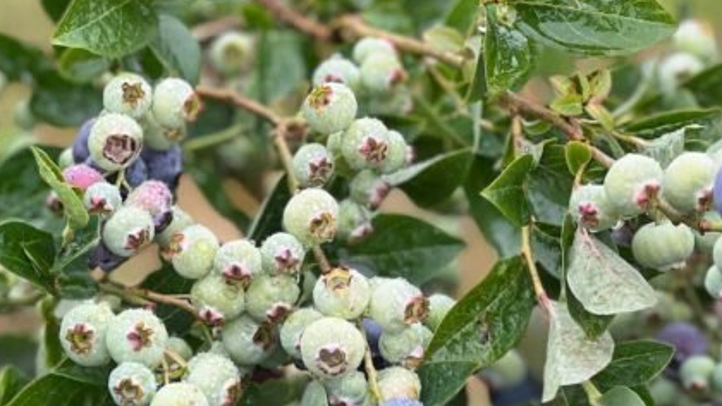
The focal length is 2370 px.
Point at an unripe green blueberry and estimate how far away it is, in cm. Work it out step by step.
Location: (633, 184)
Endpoints: (614, 214), (648, 159)
Size in pixels = sqrt((648 - 614)**2 + (214 - 159)**2) = 65 px
Real size ~ 1.1 cm
Depth = focal length * real size / size in pixels = 2370 * 1.1 / 65 = 40.1 cm
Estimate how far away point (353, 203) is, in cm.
45.7
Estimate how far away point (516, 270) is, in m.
0.444
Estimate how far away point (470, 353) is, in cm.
43.6
